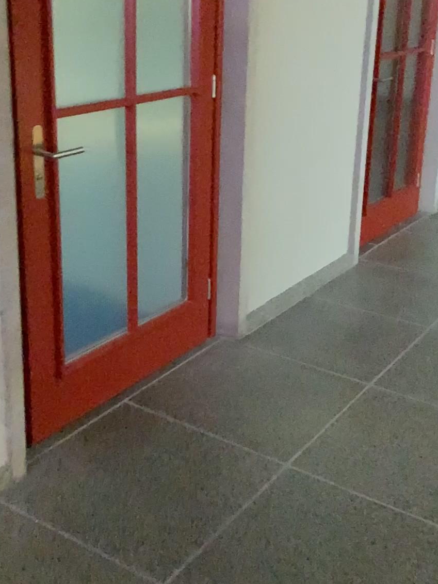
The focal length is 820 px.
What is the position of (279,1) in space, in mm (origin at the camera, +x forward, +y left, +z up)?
(3339, -254, 1214)

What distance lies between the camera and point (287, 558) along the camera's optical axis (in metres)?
2.30

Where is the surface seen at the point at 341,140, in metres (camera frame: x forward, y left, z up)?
(4.18, -0.63, 0.78)

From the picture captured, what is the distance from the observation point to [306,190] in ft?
12.9

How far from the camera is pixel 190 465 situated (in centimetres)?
270

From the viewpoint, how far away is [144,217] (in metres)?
3.53

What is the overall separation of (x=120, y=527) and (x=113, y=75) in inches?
65.1

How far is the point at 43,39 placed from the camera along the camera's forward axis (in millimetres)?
2361

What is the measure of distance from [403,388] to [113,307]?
1.16 meters

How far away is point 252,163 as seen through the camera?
345 centimetres

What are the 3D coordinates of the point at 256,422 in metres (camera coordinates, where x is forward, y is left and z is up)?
(2.96, -0.13, -0.46)

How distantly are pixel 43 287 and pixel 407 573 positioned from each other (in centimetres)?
134

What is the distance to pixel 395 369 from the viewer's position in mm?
3370

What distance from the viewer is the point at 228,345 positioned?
3.53 m

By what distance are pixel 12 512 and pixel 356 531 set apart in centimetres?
99

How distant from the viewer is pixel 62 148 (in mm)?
2605
